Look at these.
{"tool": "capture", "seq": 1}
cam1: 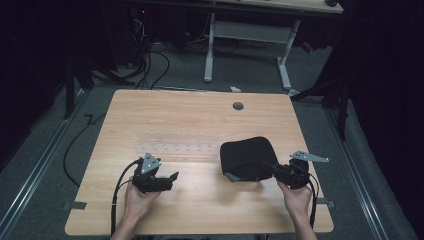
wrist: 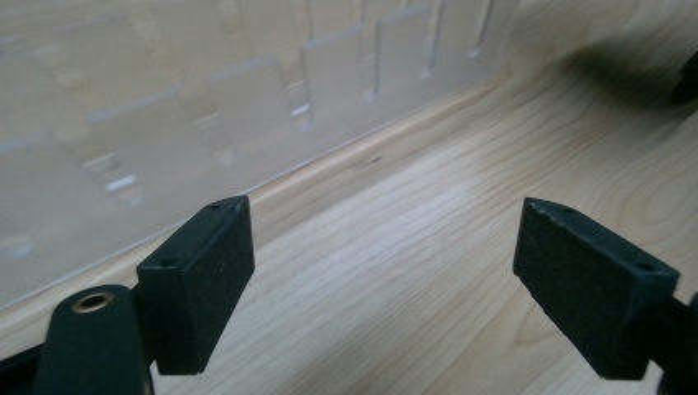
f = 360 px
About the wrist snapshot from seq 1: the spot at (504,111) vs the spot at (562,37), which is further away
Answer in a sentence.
Given the spot at (504,111) and the spot at (562,37), the farther one from the lens is the spot at (562,37).
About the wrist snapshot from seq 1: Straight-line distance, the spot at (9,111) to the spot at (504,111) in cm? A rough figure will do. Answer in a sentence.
A straight line from the spot at (9,111) to the spot at (504,111) would be 23 centimetres long.
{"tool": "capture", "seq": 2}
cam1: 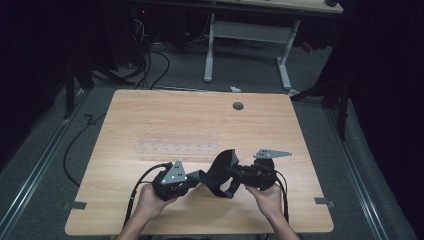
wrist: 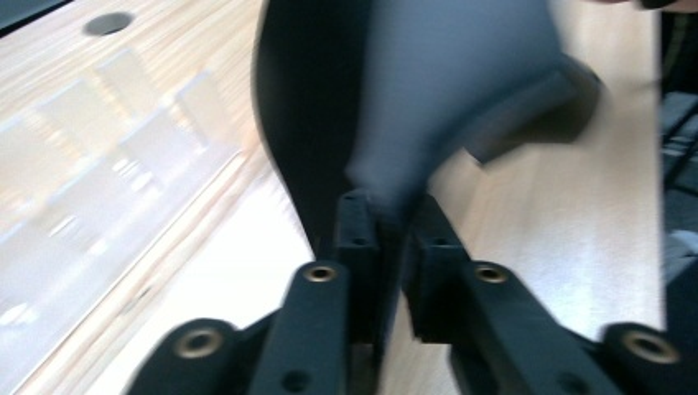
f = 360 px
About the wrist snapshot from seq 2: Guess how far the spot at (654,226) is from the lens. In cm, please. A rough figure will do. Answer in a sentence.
Along the camera's viewing axis, the spot at (654,226) is 20 centimetres out.
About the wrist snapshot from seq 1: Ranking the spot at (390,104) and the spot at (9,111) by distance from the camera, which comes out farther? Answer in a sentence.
In terms of distance to the camera, between the spot at (390,104) and the spot at (9,111) the larger belongs to the spot at (390,104).
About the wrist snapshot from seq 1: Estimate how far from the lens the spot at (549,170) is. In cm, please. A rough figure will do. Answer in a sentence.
Measured from the camera, the spot at (549,170) is 19 centimetres away.
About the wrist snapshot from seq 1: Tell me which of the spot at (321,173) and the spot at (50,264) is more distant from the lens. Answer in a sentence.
Of the spot at (321,173) and the spot at (50,264), the camera is farther from the spot at (321,173).
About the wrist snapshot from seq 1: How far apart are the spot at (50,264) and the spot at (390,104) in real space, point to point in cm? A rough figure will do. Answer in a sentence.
The actual distance between the spot at (50,264) and the spot at (390,104) is close to 17 centimetres.
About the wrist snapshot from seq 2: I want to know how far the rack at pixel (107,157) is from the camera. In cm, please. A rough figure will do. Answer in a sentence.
From the lens, the rack at pixel (107,157) is about 17 centimetres away.
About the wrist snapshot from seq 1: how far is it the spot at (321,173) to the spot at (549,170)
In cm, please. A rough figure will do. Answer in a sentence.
The estimated distance from the spot at (549,170) to the spot at (321,173) is 12 centimetres.
